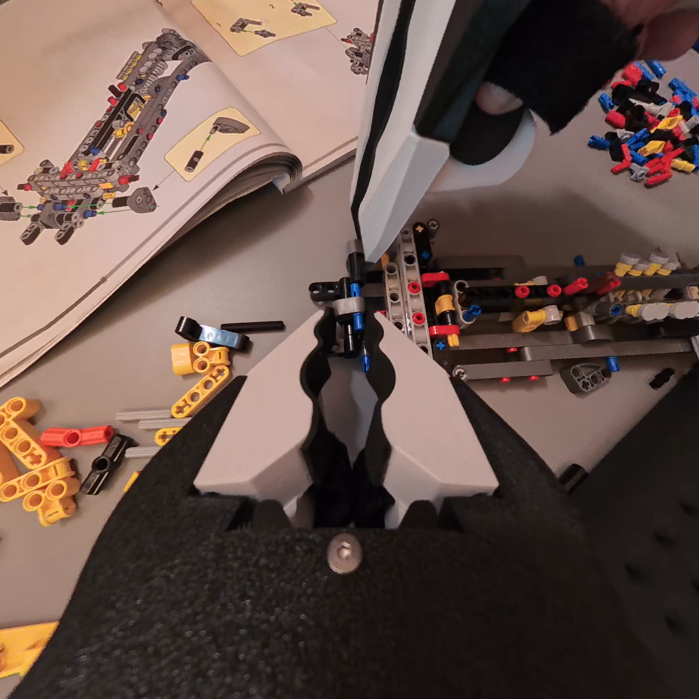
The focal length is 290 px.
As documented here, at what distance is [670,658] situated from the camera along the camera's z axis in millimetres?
119

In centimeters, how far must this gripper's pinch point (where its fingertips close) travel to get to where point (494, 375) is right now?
8.1

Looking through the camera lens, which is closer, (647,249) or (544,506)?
(544,506)

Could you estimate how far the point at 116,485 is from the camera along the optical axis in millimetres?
129

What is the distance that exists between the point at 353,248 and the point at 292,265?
0.129 feet

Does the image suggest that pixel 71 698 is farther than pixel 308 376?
No

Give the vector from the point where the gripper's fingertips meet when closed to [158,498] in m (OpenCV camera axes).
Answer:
(-0.040, 0.046, -0.091)

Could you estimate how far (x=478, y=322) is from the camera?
16.4 cm

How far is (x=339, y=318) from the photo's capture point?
0.458 ft

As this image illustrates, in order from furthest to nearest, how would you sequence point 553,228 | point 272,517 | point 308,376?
1. point 553,228
2. point 308,376
3. point 272,517

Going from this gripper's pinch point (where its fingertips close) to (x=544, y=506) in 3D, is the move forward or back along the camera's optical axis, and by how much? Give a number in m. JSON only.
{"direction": "back", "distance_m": 0.092}

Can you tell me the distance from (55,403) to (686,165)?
16.89 inches

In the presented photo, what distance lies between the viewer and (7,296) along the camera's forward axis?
5.45 inches

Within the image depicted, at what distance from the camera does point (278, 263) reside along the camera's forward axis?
0.165m

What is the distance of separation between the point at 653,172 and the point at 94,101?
370mm

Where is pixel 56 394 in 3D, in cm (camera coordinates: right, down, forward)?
(-13.5, 2.0, 13.5)

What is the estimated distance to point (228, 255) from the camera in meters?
0.163

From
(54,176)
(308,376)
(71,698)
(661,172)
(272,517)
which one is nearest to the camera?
(71,698)

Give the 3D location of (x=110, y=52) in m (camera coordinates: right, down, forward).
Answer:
(-0.137, -0.170, 0.168)

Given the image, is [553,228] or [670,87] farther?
[670,87]

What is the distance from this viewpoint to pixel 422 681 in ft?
0.123

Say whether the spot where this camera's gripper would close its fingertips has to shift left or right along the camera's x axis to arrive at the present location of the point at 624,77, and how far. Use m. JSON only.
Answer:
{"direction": "right", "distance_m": 0.230}

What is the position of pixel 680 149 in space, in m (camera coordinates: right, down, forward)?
(0.255, -0.154, 0.226)

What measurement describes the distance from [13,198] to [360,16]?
0.851ft

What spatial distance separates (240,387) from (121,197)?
5.23 inches

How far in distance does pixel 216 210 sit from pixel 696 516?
0.276 metres

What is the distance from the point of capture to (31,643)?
4.30 inches
